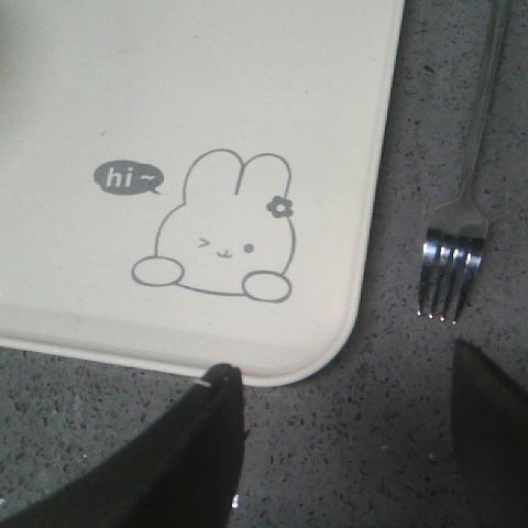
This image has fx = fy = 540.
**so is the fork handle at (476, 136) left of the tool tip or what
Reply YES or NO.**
NO.

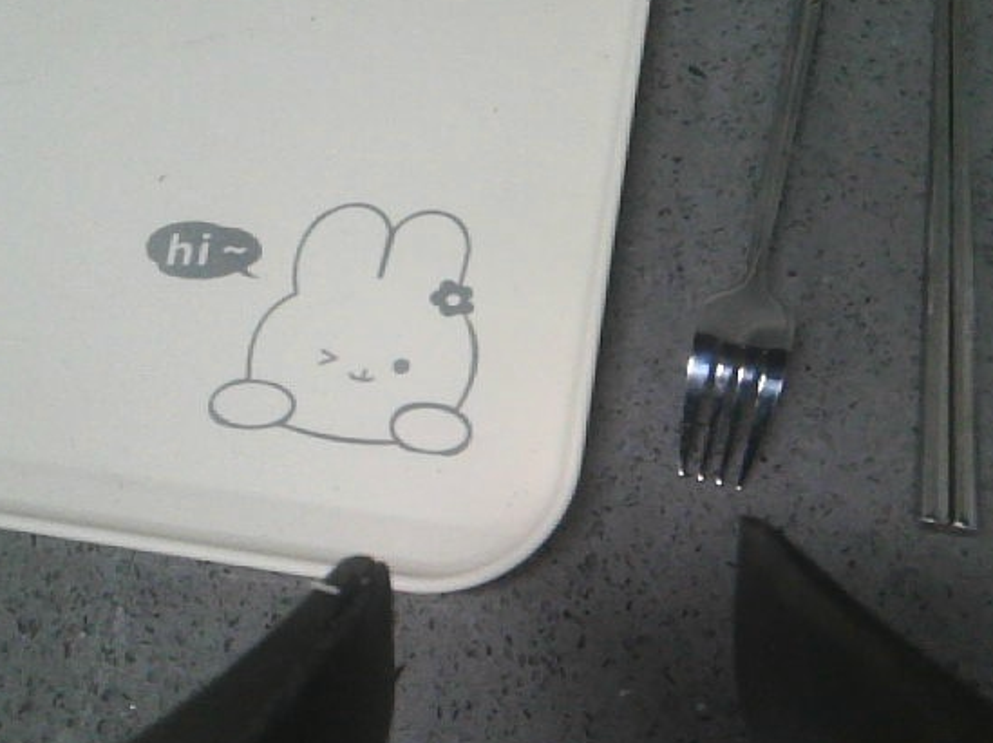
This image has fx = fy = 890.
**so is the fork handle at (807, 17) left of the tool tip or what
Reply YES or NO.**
NO.

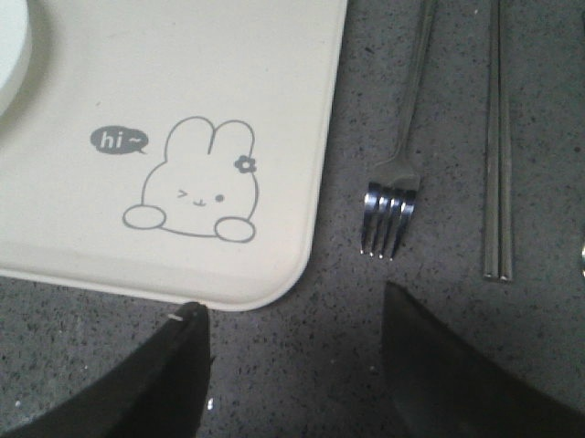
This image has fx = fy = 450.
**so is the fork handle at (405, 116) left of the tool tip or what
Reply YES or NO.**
NO.

